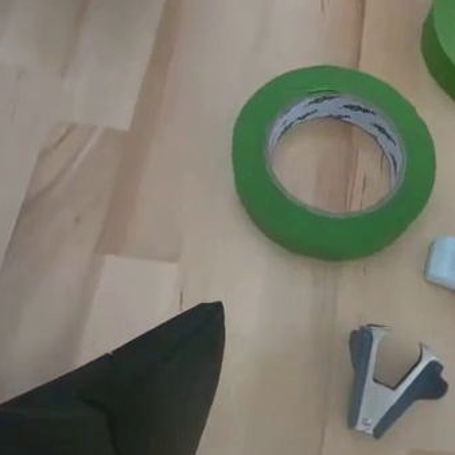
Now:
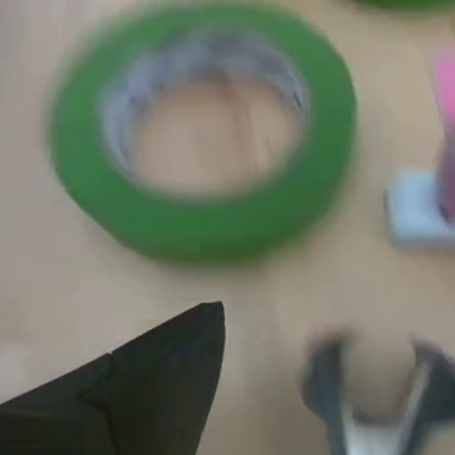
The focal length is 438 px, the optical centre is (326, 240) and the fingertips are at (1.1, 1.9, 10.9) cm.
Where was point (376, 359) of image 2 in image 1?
[393, 347]
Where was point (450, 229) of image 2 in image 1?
out of view
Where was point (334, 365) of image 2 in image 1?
[370, 342]
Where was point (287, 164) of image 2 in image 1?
[375, 206]
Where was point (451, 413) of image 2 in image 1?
[432, 395]
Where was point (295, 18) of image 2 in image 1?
[411, 106]
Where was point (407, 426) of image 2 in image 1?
[400, 392]
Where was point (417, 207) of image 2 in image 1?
[450, 263]
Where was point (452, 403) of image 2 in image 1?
[433, 388]
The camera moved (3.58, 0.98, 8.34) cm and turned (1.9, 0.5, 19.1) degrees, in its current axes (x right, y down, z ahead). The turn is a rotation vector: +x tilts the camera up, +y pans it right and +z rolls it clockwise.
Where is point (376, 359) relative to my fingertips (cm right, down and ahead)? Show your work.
Same point in image 1: (393, 347)
Lens distortion: small
With the camera's turn undone = (393, 347) rotated by (-1.9, -0.5, -19.1) degrees = (424, 335)
Parallax in x = 424 - 376 = 48 px
Pixels from centre = 424 - 326 = 98 px
Depth = (focal length × move right - pixels from centre × move ahead) / parallax = (438 × 3.58 - 98 × 8.34) / 48 = (1568.04 - 817.32) / 48 = 750.72 / 48 = 15.6 cm
Right of the camera = (x - centre x) × depth / focal length = (376 - 326) × 15.6 / 438 = 1.8 cm
Down from the camera = (y - centre y) × depth / focal length = (359 - 240) × 15.6 / 438 = 4.2 cm
From the fingertips = (right, down, depth) - fingertips = (1.8, 4.2, 15.6) - (1.1, 1.9, 10.9) = (0.7, 2.3, 4.7) cm
Between the fingers? no
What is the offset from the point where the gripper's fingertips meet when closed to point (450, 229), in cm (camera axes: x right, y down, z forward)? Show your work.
Same point in image 1: out of view, so can't triangulate
Depth by eye ≈ 16.7 cm
Right of the camera = (x - centre x) × depth / focal length = (450 - 326) × 16.7 / 438 = 4.7 cm
Down from the camera = (y - centre y) × depth / focal length = (229 - 240) × 16.7 / 438 = -0.4 cm
From the fingertips = (right, down, depth) - fingertips = (4.7, -0.4, 16.7) - (1.1, 1.9, 10.9) = (3.6, -2.3, 5.8) cm
Between the fingers? no
